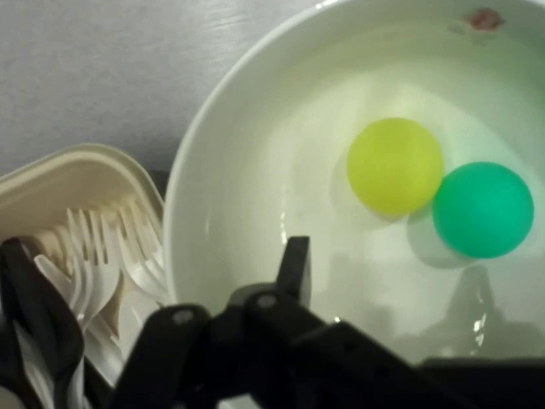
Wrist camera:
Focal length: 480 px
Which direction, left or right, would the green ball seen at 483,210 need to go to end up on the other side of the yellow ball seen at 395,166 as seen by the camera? left
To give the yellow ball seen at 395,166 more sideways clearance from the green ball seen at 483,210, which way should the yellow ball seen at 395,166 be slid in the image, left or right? left
